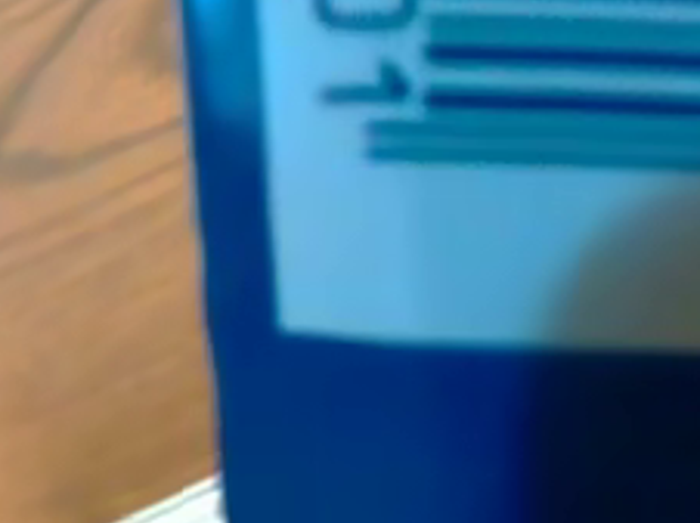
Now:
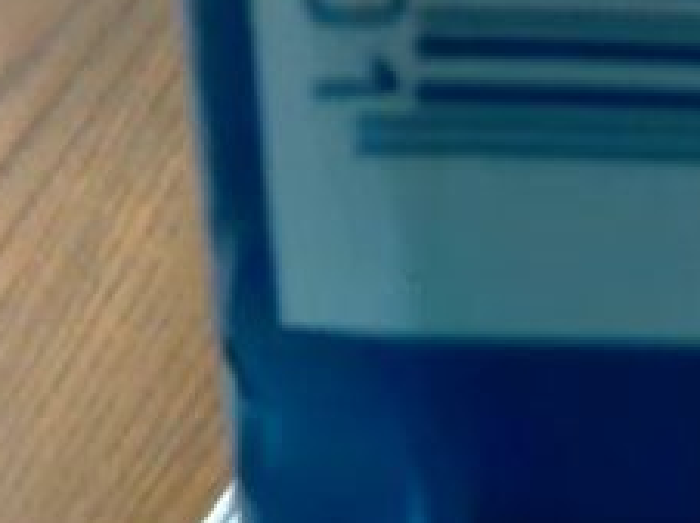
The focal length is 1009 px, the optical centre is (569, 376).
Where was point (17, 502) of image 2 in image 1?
[84, 354]
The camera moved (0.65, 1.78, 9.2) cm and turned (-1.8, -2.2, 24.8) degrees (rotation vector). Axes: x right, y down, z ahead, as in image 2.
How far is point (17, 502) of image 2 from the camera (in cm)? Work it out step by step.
In image 1: (84, 354)
Lens distortion: small
Corrected for the turn = (84, 354) rotated by (1.8, 2.2, -24.8) degrees = (159, 517)
Disparity in x = 159 − 17 = 142 px
Pixels from centre = 159 − 569 = -410 px
Depth = (focal length × move right − pixels from centre × move ahead) / disparity = (1009 × 0.65 − (-410) × 9.2) / 142 = (655.85 − (-3772)) / 142 = 4427.85 / 142 = 31.2 cm
